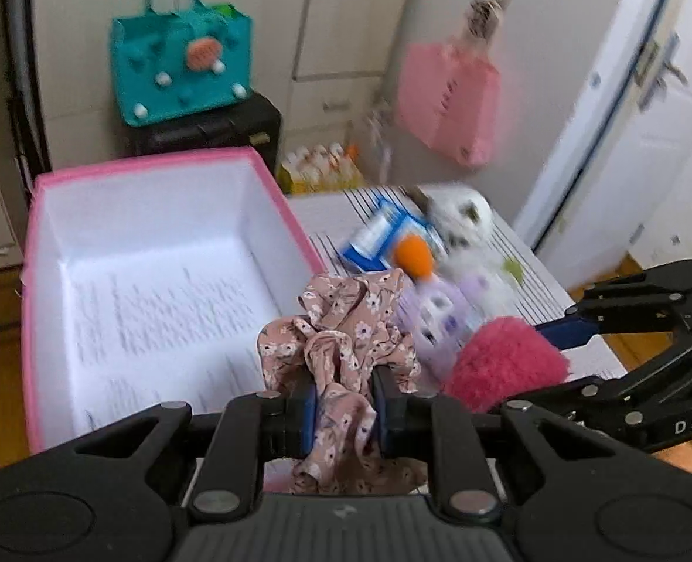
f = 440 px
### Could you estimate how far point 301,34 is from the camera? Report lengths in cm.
Approx. 102.0 centimetres

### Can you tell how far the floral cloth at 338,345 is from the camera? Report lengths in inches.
Approx. 5.4 inches

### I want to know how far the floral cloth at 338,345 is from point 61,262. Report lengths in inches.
Approx. 13.4 inches

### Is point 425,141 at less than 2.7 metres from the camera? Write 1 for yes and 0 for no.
1

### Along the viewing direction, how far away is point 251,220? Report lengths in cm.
Approx. 40.7 centimetres

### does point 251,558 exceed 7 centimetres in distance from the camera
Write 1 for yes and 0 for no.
0

